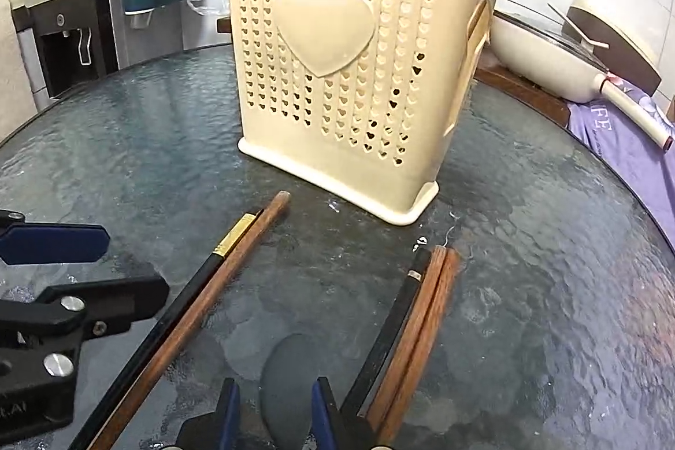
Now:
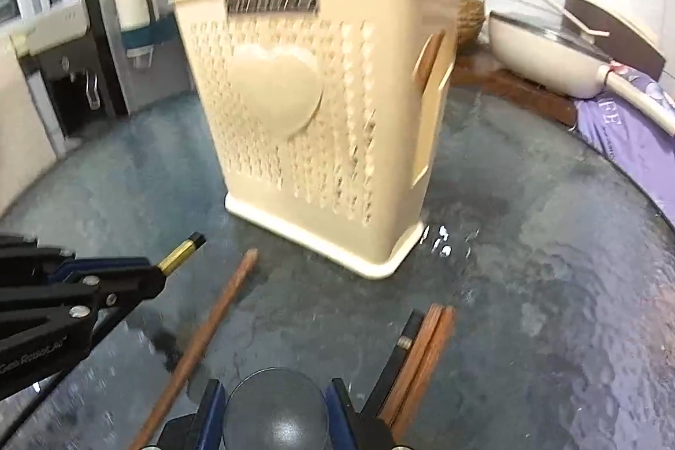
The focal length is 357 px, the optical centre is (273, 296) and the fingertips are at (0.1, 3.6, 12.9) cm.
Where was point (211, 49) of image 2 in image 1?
out of view
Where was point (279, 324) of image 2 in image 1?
[304, 260]
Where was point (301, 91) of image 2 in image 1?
[349, 32]
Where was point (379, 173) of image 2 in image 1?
[419, 117]
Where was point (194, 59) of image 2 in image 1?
out of view
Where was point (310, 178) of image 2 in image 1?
[341, 120]
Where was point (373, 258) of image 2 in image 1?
[397, 206]
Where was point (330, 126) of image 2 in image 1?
[374, 69]
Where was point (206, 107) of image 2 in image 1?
[236, 45]
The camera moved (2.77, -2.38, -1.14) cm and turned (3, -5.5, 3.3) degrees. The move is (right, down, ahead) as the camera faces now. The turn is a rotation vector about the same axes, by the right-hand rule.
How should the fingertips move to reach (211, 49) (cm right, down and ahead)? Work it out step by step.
In image 1: out of view, so can't triangulate
Depth by eye ≈ 15.1 cm
Right of the camera ≈ -3.3 cm
Down from the camera ≈ -12.8 cm
Offset = (right, down, depth) - fingertips = (-3.3, -12.8, 15.1) - (0.1, 3.6, 12.9) = (-3.4, -16.4, 2.2) cm
Would closing now pinch that exact spot? no
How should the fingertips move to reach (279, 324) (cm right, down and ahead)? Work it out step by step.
In image 1: (304, 260)
Lens distortion: small
With the camera's turn undone = (304, 260) rotated by (-3, 5.5, -3.3) degrees = (337, 276)
Disparity in x = 337 - 279 = 58 px
Pixels from centre = 337 - 273 = 64 px
Depth = (focal length * move right - pixels from centre * move ahead) / disparity = (357 * 2.77 - 64 * (-1.14)) / 58 = (988.89 - (-72.96)) / 58 = 1061.85 / 58 = 18.3 cm
Right of the camera = (x - centre x) * depth / focal length = (279 - 273) * 18.3 / 357 = 0.3 cm
Down from the camera = (y - centre y) * depth / focal length = (324 - 296) * 18.3 / 357 = 1.4 cm
Offset = (right, down, depth) - fingertips = (0.3, 1.4, 18.3) - (0.1, 3.6, 12.9) = (0.2, -2.2, 5.4) cm
Would closing now pinch that exact spot? no
